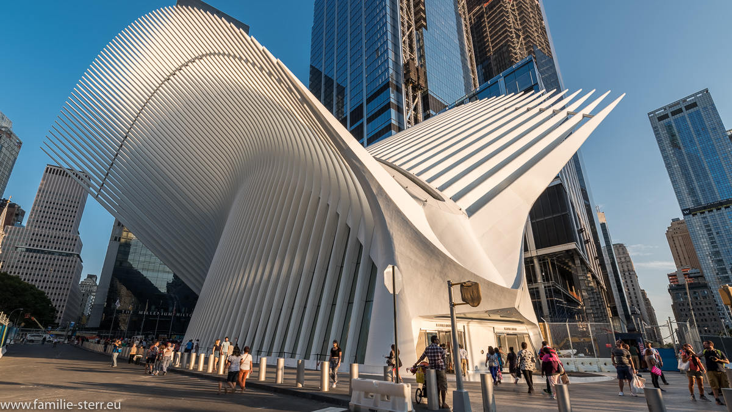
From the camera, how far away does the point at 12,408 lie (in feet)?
22.5

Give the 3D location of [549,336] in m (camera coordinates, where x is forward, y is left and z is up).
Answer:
(17.19, -8.30, -5.89)

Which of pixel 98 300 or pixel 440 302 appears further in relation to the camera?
pixel 98 300

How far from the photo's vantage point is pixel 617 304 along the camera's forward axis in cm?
6009

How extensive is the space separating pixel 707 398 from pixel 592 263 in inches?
1749

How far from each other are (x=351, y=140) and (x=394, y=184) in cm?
234

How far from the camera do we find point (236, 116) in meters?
25.2

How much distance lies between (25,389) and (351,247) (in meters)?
11.5

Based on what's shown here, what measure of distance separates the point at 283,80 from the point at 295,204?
8.18 m

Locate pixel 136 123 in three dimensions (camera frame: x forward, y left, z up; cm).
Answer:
(2956, 1790, 642)

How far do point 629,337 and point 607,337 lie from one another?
305 centimetres

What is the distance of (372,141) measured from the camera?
62.0m

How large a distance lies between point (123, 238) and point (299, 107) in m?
69.9

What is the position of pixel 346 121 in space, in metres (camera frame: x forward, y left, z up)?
(69.88, 3.54, 15.51)

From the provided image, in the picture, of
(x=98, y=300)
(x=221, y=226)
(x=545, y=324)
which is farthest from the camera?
(x=98, y=300)

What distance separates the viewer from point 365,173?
14.0 m

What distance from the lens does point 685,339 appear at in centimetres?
2195

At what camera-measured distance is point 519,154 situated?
19.7 m

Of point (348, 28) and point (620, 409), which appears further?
point (348, 28)

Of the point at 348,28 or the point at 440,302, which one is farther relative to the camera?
the point at 348,28

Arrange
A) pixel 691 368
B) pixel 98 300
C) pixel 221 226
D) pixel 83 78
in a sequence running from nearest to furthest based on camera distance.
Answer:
pixel 691 368
pixel 83 78
pixel 221 226
pixel 98 300

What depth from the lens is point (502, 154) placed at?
19.3 m

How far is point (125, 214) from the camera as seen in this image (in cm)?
3039
